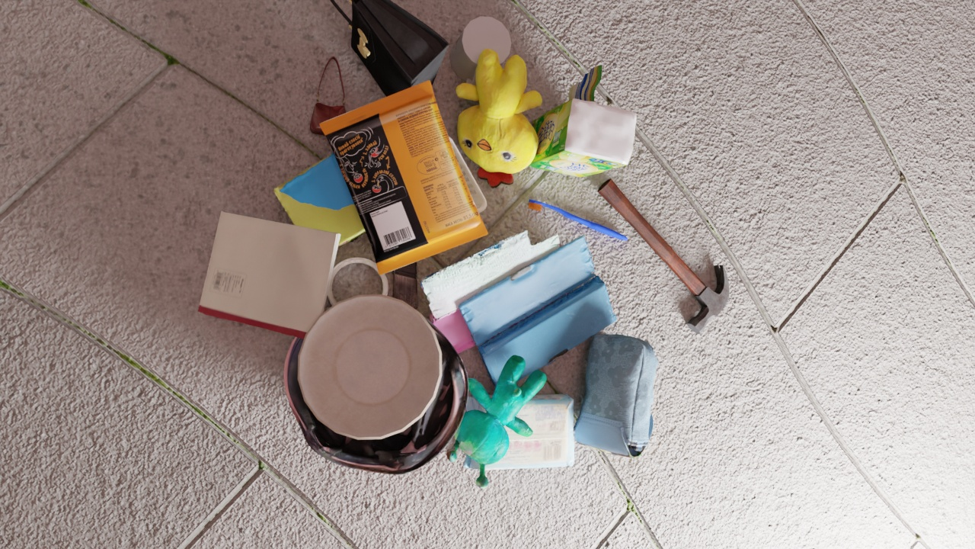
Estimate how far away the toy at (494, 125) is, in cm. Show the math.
Opposite edges: (490, 48), (494, 186)
Physical span: about 20.7 cm
Span in pixels = sqrt((494 - 490)^2 + (186 - 48)^2) = 138 px
Focal length: about 700 px
Distance from the camera = focal length * physical span / span in pixels = 700 * 20.7 / 138 = 105.0 cm
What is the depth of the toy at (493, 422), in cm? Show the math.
Opposite edges: (515, 355), (480, 487)
Physical span: about 20.1 cm
Span in pixels = sqrt((515 - 480)^2 + (487 - 355)^2) = 137 px
Distance from the camera = focal length * physical span / span in pixels = 700 * 20.1 / 137 = 102.7 cm
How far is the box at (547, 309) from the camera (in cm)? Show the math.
Opposite edges: (478, 351), (603, 281)
Physical span: about 22.3 cm
Span in pixels = sqrt((603 - 478)^2 + (351 - 281)^2) = 143 px
Distance from the camera = focal length * physical span / span in pixels = 700 * 22.3 / 143 = 109.2 cm
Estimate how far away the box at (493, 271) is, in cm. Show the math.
Opposite edges: (558, 235), (458, 352)
Physical span: about 23.5 cm
Span in pixels = sqrt((558 - 458)^2 + (352 - 235)^2) = 154 px
Distance from the camera = focal length * physical span / span in pixels = 700 * 23.5 / 154 = 106.8 cm
